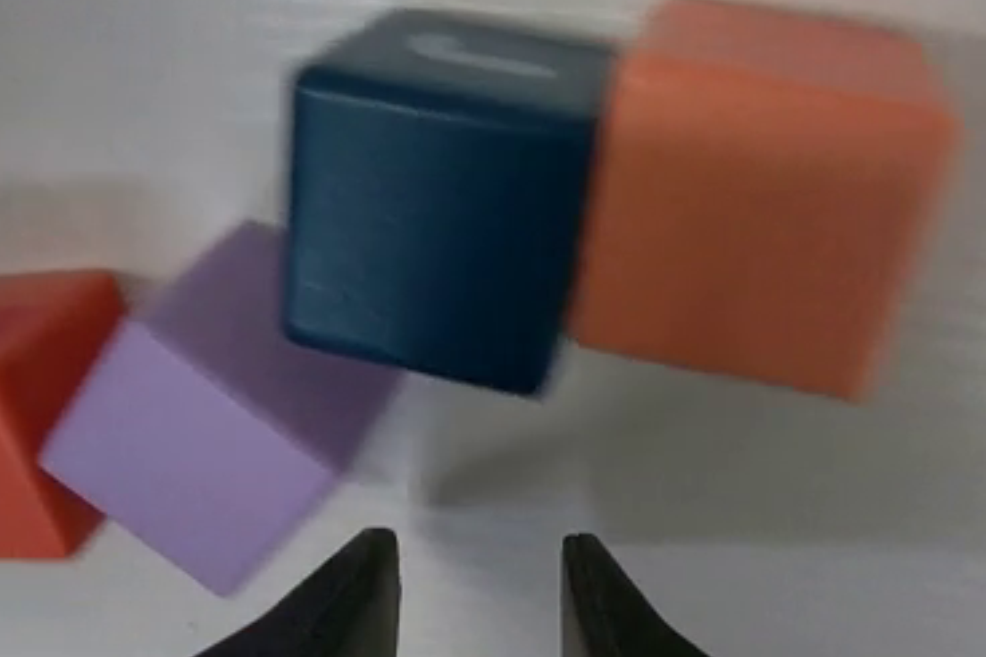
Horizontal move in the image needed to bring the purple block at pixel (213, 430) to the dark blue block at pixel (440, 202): right.
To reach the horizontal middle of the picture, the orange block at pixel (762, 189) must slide left.
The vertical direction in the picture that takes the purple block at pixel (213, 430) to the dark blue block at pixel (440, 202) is up.
